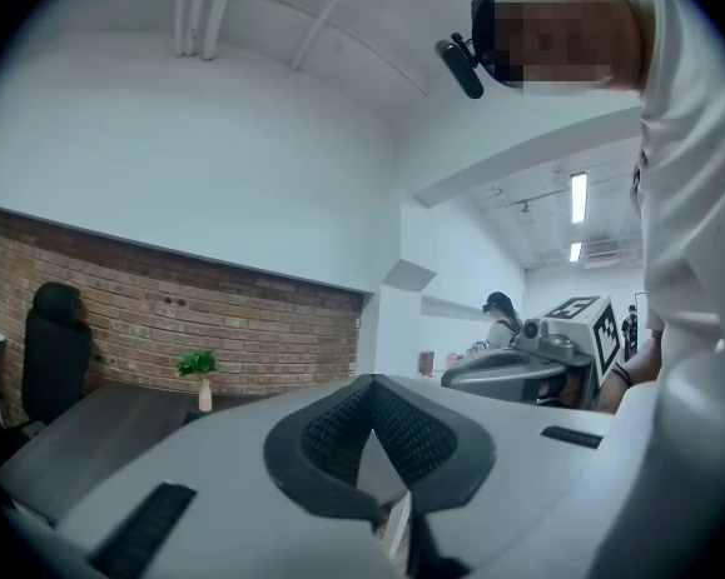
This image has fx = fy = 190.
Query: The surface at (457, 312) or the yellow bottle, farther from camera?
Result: I don't see any yellow bottle in this image.
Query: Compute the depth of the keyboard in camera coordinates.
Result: I can't tell, because I don't see any keyboard.
Query: Range to the potted plant?
Result: Close to 2.0 ft.
